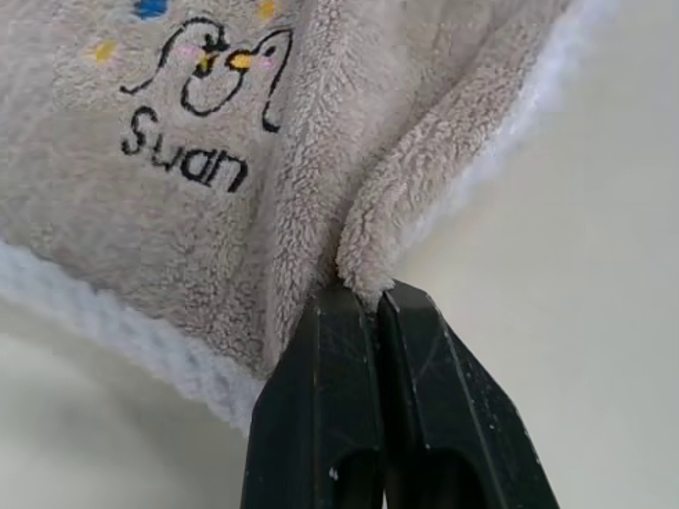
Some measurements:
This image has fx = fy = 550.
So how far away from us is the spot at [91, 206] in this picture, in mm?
114
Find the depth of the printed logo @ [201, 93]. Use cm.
11.8
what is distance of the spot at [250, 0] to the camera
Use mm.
124
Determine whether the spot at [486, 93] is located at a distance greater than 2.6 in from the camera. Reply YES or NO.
YES.
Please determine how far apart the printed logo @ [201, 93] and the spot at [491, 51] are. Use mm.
60
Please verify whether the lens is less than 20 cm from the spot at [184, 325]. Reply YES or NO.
YES.
